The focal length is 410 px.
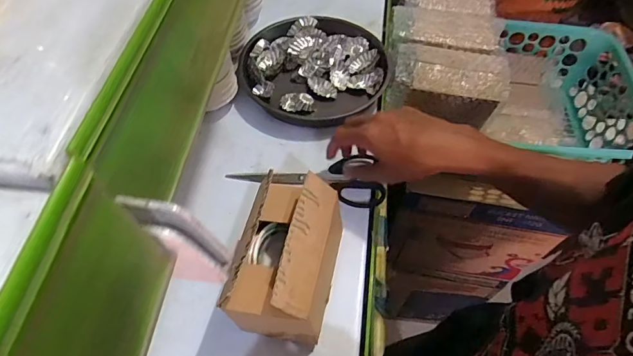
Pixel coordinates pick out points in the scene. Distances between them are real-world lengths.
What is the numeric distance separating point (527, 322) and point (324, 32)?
490 millimetres

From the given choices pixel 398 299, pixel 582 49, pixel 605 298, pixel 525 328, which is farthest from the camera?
pixel 398 299

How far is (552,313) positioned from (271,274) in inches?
9.21

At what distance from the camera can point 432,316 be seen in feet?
4.503

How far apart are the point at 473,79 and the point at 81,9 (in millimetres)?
555

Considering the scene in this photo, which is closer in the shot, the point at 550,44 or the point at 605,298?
the point at 605,298

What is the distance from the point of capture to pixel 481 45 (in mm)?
638

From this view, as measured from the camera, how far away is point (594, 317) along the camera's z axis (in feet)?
0.898

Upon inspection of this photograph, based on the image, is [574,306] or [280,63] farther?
[280,63]

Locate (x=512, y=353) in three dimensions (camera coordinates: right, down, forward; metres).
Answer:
(0.179, 0.160, 0.373)

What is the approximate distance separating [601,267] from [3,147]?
1.120 feet

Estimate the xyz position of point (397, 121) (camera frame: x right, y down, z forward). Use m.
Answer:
(0.082, -0.058, 0.417)

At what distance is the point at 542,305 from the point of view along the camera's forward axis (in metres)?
0.343

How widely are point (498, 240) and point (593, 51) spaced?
42.8 cm

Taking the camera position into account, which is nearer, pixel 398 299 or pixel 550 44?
pixel 550 44

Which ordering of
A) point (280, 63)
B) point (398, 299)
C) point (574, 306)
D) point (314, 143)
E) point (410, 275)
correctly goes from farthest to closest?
point (398, 299) > point (410, 275) > point (280, 63) > point (314, 143) > point (574, 306)

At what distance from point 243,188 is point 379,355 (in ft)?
0.914

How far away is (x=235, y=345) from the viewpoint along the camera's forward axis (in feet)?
1.340

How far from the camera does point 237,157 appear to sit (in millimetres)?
538

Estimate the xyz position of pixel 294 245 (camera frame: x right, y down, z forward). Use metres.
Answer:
(-0.019, 0.058, 0.350)

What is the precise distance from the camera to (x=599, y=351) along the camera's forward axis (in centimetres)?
25.9

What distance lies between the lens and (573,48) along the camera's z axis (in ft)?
2.729

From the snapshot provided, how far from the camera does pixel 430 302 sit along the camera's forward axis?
4.131 feet
